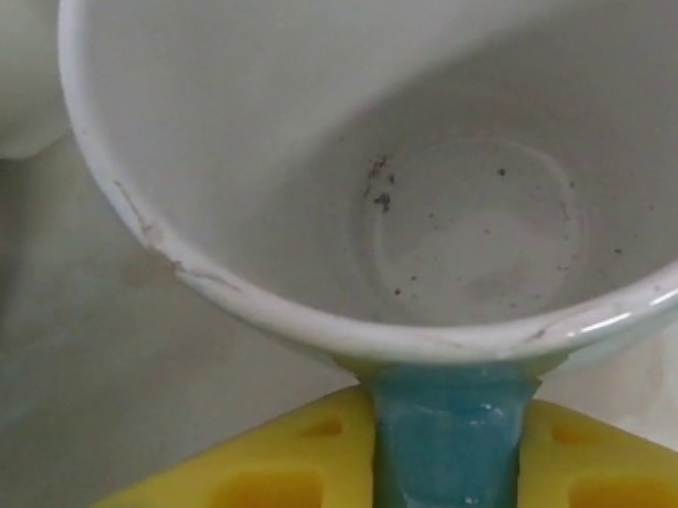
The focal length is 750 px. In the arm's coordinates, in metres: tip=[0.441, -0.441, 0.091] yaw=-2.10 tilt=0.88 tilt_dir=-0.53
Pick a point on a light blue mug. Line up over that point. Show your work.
Light blue mug: pixel (466, 0)
Going straight down, the gripper lands at: (446, 435)
Gap right in the image ≈ 0.003 m
Gap up in the image ≈ 0.071 m
Image right, in the arm's axes = (cos(yaw), sin(yaw)) = (cos(-2.10), sin(-2.10)) = (-0.505, -0.863)
Image up, in the arm's axes = (-sin(yaw), cos(yaw)) = (0.863, -0.505)
Move = gap right × image right + gap up × image up = 0.003 × (-0.505, -0.863) + 0.071 × (0.863, -0.505) = (0.060, -0.038) m
New position = tip + move = (0.441, -0.441) + (0.060, -0.038) = (0.501, -0.479) m
Length of the move = √(0.060² + (-0.038)²) = 0.071 m
Lined up before moving (within 0.02 m)? 0.071 ≥ 0.02, so no
